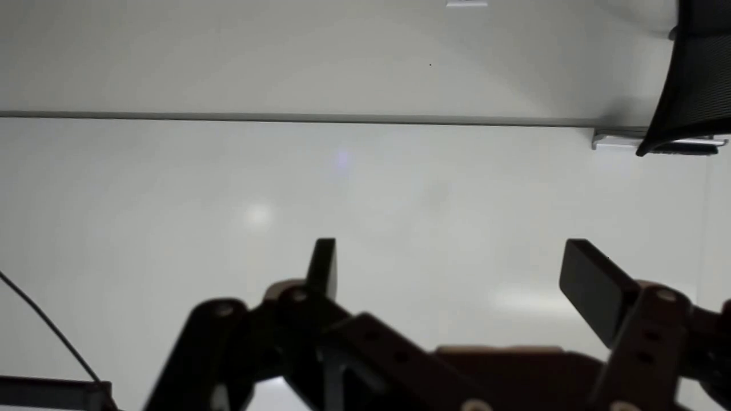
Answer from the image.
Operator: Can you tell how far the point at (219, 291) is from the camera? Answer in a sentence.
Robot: From the lens, the point at (219, 291) is about 52.1 inches away.
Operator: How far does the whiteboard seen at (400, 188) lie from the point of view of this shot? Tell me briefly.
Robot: The depth of the whiteboard seen at (400, 188) is 47.8 inches.
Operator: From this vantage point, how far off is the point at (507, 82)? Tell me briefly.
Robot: The point at (507, 82) is at a depth of 45.1 inches.
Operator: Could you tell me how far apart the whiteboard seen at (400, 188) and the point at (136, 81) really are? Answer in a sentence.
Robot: The 3D distance between the whiteboard seen at (400, 188) and the point at (136, 81) comes to 33.7 inches.
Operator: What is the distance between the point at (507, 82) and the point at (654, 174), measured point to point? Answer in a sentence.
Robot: In the real scene, the point at (507, 82) and the point at (654, 174) are separated by 18.4 inches, point to point.
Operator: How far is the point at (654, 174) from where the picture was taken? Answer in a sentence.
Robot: Seen from the camera, the point at (654, 174) lies at a depth of 44.7 inches.
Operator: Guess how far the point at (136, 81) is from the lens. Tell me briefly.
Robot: The depth of the point at (136, 81) is 49.7 inches.
